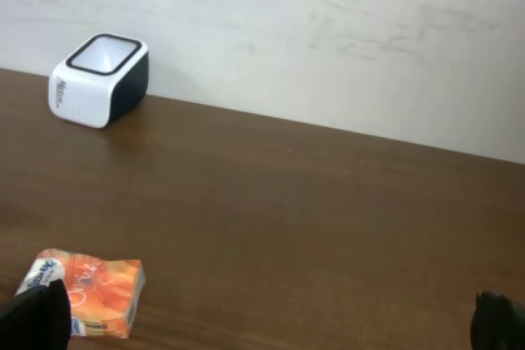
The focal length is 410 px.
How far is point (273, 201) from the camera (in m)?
0.435
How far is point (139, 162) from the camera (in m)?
0.466
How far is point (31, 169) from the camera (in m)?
0.424
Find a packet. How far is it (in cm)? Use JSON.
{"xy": [104, 282], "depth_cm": 27.6}
